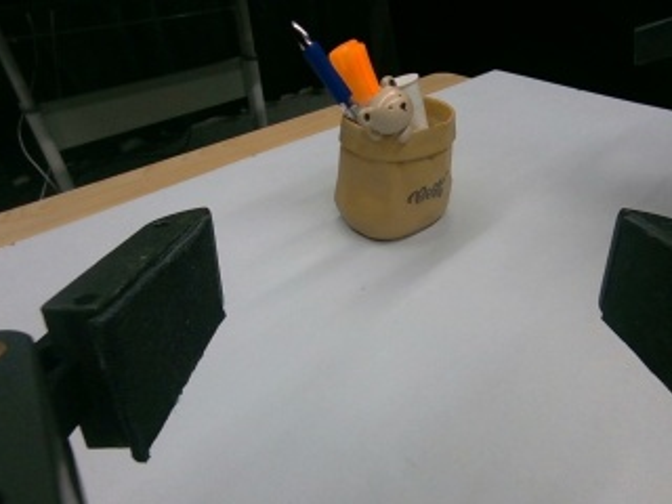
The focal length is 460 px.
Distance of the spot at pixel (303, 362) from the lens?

It's about 23.8cm away.

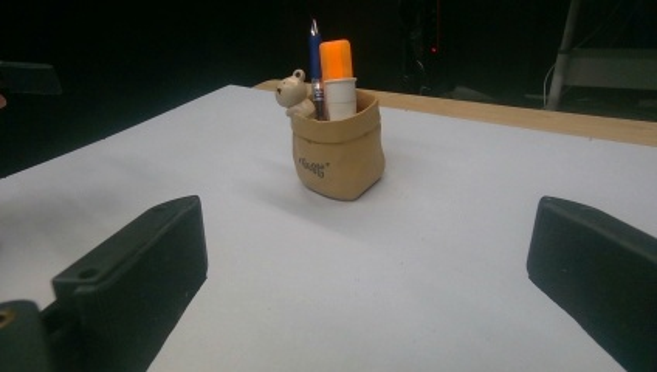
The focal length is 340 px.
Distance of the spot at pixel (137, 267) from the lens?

It's about 6.2cm away.

